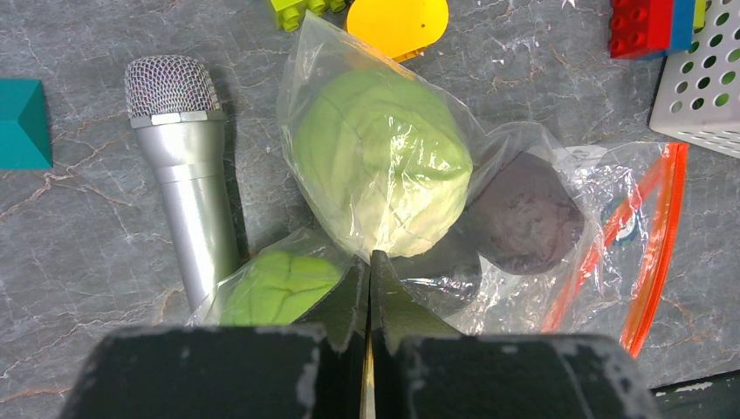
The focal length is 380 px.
**Question:** In inches, what is the displacement from the camera's optical center to the cabbage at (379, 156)? Use the axes x right, y up, z backward.
**Answer:** (0.0, 0.8, -5.4)

**Question:** Where is the silver microphone located with respect to the camera? Answer as x, y, z in inches, with axes x right, y up, z backward.
**Answer:** (-3.9, 1.9, -7.2)

